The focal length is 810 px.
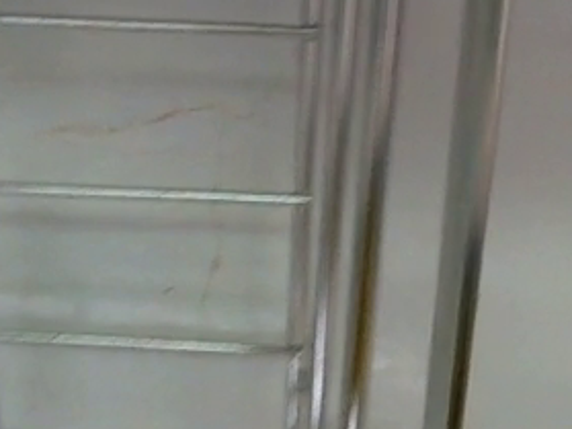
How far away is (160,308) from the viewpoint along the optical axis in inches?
7.43

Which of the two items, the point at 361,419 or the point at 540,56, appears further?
the point at 361,419

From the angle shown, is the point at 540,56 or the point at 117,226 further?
the point at 117,226

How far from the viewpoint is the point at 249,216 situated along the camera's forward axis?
0.589 feet

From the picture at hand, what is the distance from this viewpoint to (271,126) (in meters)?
0.172

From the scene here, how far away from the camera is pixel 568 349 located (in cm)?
18.2

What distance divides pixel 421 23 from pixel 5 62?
8.6 centimetres

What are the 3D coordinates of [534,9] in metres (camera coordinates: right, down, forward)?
(0.050, -0.041, 0.160)

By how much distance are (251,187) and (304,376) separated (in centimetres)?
4.8

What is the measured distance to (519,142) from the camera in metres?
0.168

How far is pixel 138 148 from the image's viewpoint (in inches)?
6.96

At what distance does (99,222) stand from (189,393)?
0.046 meters

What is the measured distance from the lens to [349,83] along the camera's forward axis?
168 mm

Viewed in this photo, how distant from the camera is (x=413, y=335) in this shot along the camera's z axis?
18.5cm

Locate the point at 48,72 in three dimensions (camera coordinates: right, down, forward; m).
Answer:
(-0.048, -0.029, 0.174)

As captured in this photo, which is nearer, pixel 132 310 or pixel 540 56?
pixel 540 56

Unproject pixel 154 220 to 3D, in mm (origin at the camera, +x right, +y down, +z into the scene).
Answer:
(-28, 1, 182)

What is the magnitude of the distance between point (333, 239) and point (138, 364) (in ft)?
0.184

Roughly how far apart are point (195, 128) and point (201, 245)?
0.026 m

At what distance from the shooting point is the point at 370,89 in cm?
16.8
